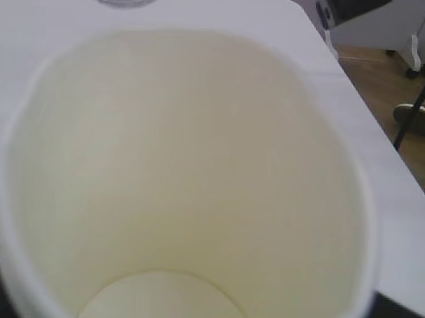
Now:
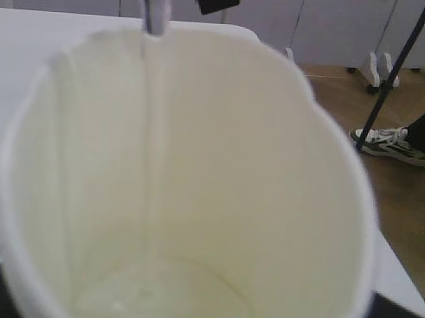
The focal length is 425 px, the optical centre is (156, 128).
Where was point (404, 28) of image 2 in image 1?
out of view
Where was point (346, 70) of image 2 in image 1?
[385, 53]
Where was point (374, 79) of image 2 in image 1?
[414, 63]
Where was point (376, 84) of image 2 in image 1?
[417, 68]
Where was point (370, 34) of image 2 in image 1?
[413, 16]
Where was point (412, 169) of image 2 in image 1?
out of view
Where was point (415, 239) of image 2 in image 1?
out of view
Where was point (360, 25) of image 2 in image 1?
[404, 6]
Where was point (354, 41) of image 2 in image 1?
[396, 22]
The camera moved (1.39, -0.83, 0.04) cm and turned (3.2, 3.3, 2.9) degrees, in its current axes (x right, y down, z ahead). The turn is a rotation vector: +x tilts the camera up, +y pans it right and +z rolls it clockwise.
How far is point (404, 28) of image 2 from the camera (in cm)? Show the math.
Match in image 1: out of view, so can't triangulate
Estimated depth ≈ 198.3 cm
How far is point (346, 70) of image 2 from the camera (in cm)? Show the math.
Match in image 1: (385, 53)
Lens distortion: small
With the camera's turn undone = (385, 53) rotated by (-3.2, -3.3, -2.9) degrees = (349, 69)
Disparity in x = 349 - 346 = 3 px, too small to triangulate
Estimated depth ≈ 213.4 cm
